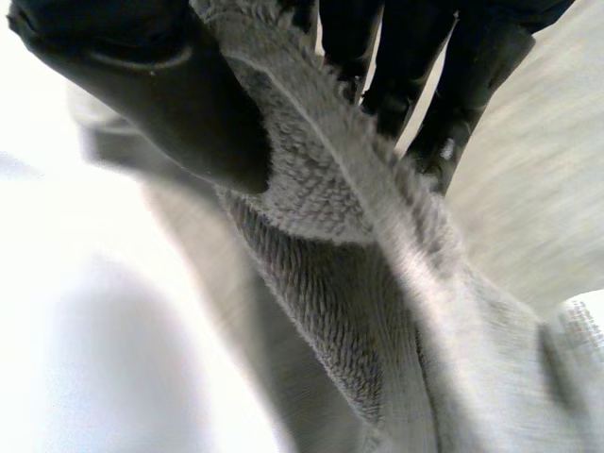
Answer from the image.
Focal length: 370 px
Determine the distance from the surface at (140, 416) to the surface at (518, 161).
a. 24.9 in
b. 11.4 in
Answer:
a. 24.9 in
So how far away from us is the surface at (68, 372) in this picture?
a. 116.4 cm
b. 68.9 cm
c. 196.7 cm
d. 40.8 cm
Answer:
d. 40.8 cm
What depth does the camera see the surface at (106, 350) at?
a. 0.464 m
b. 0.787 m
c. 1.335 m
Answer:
a. 0.464 m
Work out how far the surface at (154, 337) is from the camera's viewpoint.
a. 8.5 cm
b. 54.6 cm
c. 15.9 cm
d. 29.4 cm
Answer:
b. 54.6 cm
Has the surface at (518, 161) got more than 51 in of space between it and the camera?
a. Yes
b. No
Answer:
b. No
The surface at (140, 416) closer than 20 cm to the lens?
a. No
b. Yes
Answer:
a. No
